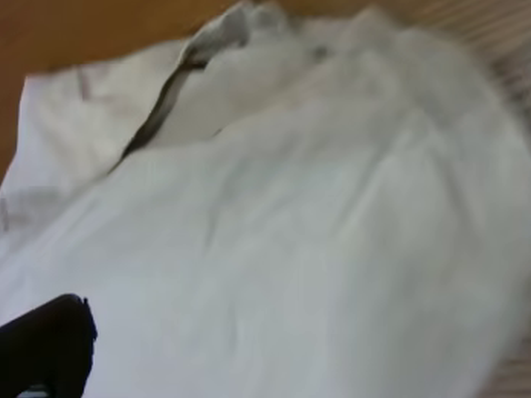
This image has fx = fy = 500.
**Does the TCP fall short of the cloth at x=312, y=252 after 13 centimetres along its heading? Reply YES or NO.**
NO.

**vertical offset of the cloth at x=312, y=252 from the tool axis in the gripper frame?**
5.5 centimetres down.

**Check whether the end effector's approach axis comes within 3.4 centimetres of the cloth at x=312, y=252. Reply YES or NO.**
NO.

